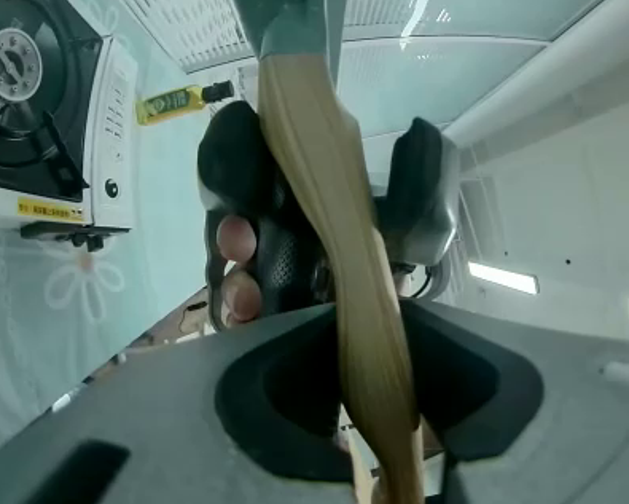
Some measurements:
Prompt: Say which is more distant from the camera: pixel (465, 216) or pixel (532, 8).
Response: Pixel (465, 216)

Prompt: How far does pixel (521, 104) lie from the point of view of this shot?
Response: 1.22 m

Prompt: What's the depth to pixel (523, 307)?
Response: 2.53 m

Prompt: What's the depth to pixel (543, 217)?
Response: 1.79 m

